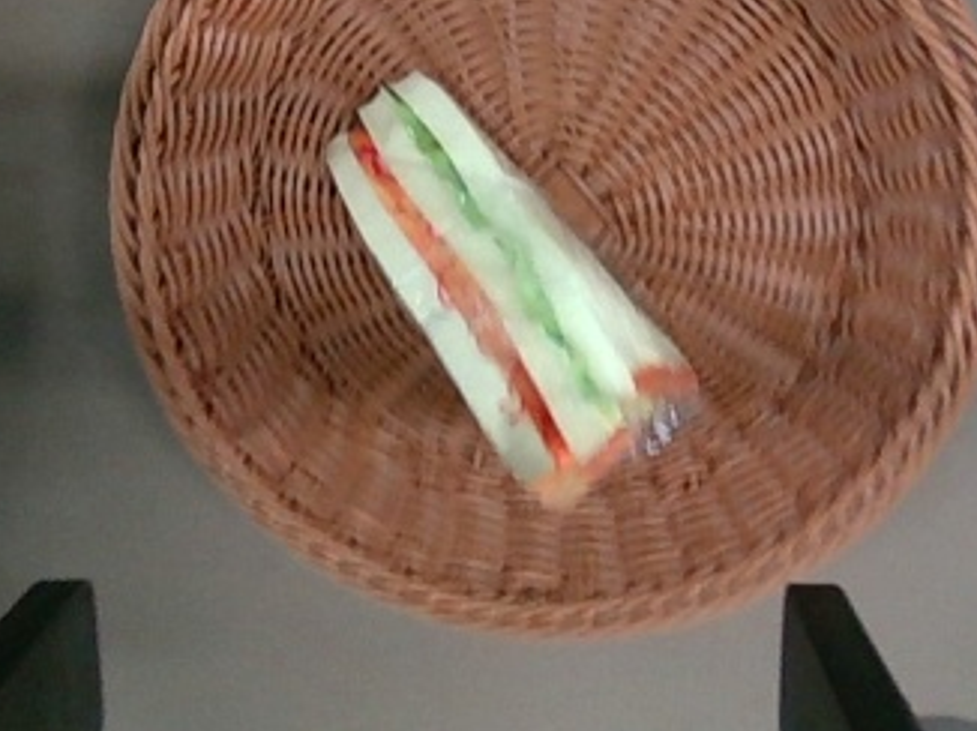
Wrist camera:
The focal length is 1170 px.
**From the gripper's fingertips, is the round reddish-brown wicker basket seen at 828,94 at most 700 mm away in a straight line? Write 1 for yes and 0 for no.**
1

**Would the sandwich remain out of reach after the fingertips travel 93 mm straight toward it? Write 1 for yes and 0 for no.**
1

